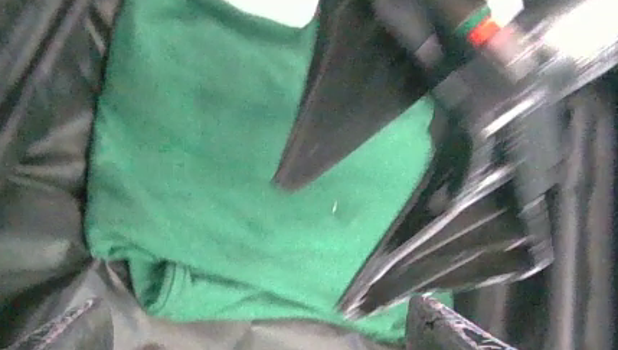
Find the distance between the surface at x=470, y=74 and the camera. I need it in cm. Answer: about 17.7 cm
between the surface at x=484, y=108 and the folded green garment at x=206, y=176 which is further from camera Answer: the folded green garment at x=206, y=176
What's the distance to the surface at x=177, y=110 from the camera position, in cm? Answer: about 35.2 cm
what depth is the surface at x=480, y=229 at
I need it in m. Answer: about 0.221 m
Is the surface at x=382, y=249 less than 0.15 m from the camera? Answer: no
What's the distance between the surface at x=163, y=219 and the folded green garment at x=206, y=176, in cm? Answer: about 5.2 cm
